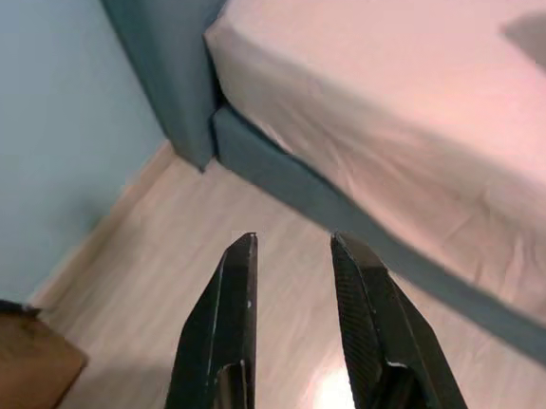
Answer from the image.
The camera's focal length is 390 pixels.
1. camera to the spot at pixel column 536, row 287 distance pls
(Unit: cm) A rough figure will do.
Maybe 51 centimetres.
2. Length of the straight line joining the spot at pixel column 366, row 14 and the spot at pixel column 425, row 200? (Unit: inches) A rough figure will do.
That's roughly 10 inches.
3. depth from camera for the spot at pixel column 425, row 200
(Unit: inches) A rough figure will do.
20 inches.
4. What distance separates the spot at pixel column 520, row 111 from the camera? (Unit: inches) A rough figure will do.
17 inches, roughly.
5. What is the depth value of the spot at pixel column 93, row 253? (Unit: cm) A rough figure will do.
The depth is 83 centimetres.
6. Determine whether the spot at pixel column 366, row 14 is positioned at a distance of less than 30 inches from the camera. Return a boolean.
True
